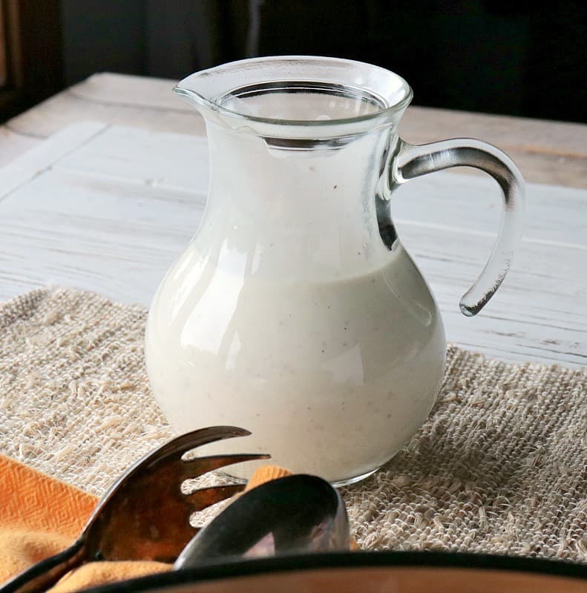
For this image, determine the depth of the glass pitcher.
[A] 47.0 centimetres [B] 29.1 centimetres
[A]
What depth does the camera see the pitcher rim near column 295, row 59 at?
[A] 82.4 centimetres [B] 51.0 centimetres
[B]
What's the grasp width for the glass pitcher?
[A] 10.8 centimetres [B] 5.0 centimetres
[A]
Please tell me how long the pitcher rim near column 295, row 59 is.
[A] 8.0 centimetres [B] 4.0 centimetres
[A]
Hey, how wide's the pitcher handle near column 503, row 176?
[A] 9.0 centimetres [B] 1.2 centimetres [C] 4.6 centimetres [D] 2.4 centimetres
[C]
